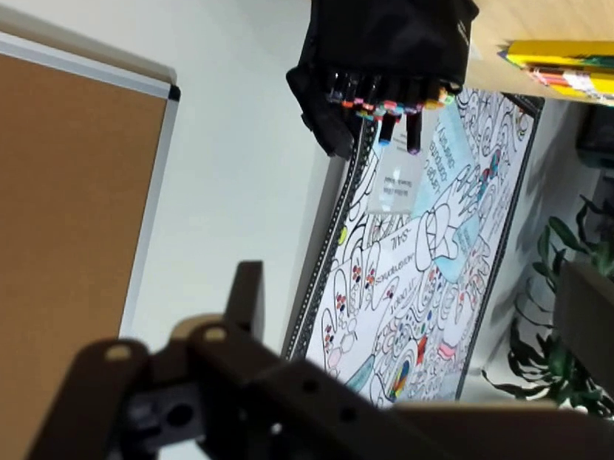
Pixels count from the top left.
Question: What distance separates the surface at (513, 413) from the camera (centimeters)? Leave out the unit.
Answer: 9.5

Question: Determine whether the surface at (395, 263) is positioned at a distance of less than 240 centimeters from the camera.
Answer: yes

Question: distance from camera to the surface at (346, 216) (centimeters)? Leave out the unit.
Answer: 106.1

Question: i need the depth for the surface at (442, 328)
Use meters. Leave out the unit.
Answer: 1.789

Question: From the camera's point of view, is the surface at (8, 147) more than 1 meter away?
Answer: no

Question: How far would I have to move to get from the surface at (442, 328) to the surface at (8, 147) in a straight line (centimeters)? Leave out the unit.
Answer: 150.9

